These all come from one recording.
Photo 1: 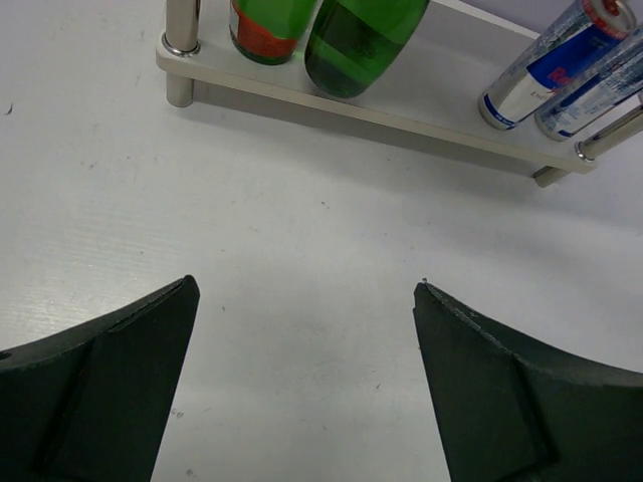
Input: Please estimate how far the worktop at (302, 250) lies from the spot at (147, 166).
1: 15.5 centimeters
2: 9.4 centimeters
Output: 1
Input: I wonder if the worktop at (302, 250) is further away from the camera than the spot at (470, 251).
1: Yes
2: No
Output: 2
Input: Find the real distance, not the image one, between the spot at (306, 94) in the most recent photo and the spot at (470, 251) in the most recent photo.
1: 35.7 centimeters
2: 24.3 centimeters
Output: 2
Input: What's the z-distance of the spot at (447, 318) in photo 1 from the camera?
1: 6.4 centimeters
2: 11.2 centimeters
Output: 2
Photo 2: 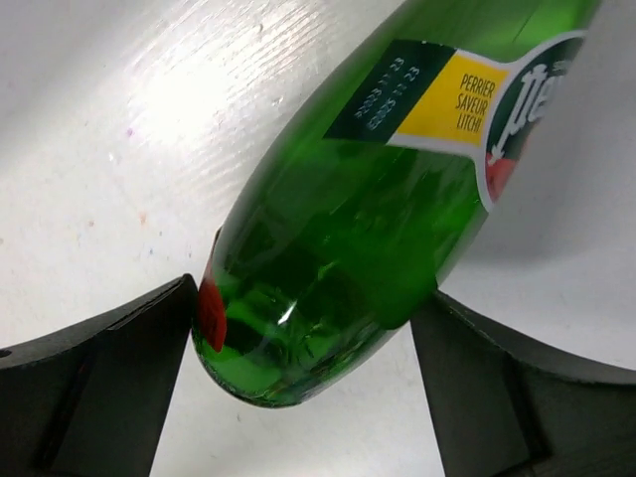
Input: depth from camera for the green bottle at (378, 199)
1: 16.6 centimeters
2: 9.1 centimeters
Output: 2
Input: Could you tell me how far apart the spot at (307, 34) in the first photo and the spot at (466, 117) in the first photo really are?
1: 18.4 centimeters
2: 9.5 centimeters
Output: 1
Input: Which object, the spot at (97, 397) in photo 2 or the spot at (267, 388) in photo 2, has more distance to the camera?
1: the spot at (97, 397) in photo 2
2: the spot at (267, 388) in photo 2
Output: 2
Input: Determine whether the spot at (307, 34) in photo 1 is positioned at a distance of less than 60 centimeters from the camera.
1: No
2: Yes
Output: 2
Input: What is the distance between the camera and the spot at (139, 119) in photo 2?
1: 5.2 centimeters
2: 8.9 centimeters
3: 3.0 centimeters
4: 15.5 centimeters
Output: 4
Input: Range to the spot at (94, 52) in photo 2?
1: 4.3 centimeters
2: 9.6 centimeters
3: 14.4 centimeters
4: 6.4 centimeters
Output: 3
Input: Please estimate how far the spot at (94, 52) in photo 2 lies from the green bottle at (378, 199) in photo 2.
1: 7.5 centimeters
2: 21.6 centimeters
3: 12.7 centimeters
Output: 3
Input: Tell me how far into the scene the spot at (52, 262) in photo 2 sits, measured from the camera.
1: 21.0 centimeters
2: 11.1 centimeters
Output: 1
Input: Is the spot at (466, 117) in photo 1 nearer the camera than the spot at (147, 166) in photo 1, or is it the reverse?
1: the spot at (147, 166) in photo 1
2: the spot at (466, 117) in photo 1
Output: 1
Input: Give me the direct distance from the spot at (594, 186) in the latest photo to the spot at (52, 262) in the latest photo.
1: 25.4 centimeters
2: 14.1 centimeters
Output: 1
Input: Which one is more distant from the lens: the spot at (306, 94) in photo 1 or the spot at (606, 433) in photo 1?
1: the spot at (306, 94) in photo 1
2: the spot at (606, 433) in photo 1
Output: 1
